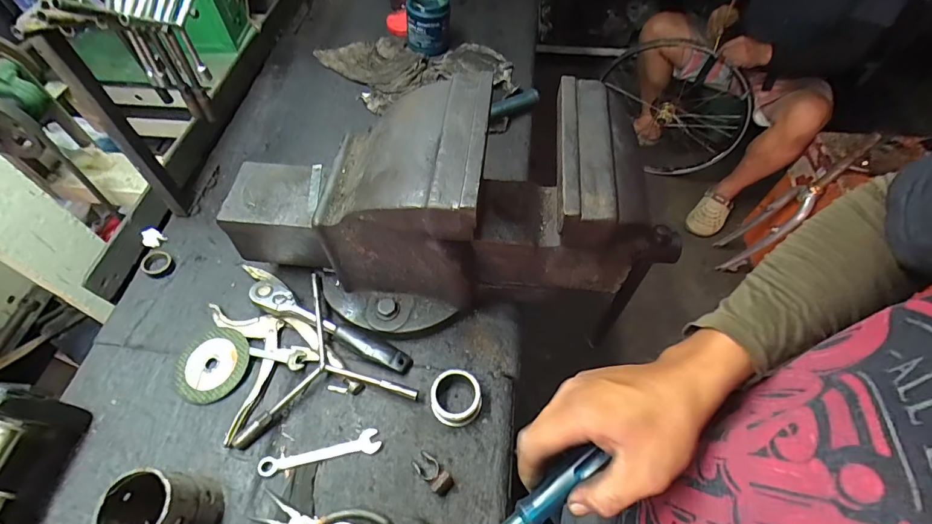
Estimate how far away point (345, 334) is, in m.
0.59
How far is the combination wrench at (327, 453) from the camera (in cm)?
52.3
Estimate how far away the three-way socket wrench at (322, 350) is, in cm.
57.9
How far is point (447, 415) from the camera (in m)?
0.53
